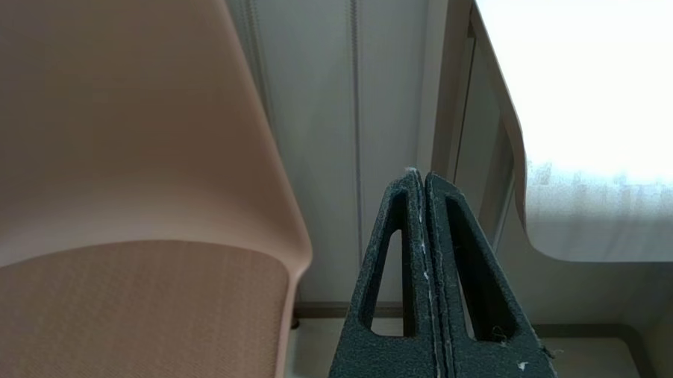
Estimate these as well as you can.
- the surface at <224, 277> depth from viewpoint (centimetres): 56.6
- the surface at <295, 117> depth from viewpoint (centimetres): 64.3
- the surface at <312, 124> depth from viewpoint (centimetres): 64.9
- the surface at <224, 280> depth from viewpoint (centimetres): 56.2
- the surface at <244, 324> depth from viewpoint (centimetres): 51.6
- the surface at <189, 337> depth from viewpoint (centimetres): 50.7
